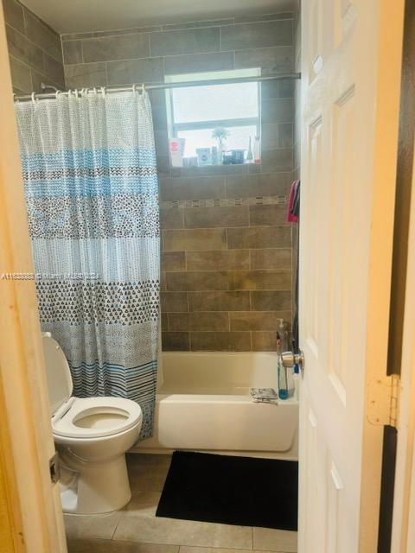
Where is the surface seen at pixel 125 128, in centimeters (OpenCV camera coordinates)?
(-46, -83, 201)

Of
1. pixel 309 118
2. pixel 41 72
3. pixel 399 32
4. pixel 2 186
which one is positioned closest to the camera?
pixel 399 32

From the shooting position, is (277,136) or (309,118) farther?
(277,136)

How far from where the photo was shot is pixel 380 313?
22.9 inches

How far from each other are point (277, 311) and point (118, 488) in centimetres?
157

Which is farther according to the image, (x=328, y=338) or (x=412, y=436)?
(x=328, y=338)

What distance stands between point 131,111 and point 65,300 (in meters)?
1.16

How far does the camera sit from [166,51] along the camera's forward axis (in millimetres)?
2529

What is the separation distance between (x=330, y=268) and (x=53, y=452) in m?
0.75

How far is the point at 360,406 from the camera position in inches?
25.1

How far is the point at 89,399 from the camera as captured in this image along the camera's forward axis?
2045 mm

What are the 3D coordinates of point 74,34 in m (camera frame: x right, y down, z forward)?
(-0.95, -1.74, 2.58)

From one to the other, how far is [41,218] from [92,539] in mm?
1682

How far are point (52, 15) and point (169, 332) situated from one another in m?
2.32

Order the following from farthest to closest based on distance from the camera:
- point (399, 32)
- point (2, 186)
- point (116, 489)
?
point (116, 489), point (2, 186), point (399, 32)

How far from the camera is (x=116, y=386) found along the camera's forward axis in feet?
7.20

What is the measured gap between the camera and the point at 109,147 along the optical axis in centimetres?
201

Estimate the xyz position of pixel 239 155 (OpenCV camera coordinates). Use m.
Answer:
(0.23, -0.88, 2.60)

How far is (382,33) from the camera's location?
1.71 feet

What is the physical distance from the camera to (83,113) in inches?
79.4

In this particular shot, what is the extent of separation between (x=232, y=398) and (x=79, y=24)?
8.79ft

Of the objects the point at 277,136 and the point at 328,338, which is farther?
the point at 277,136

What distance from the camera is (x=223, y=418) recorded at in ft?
6.89
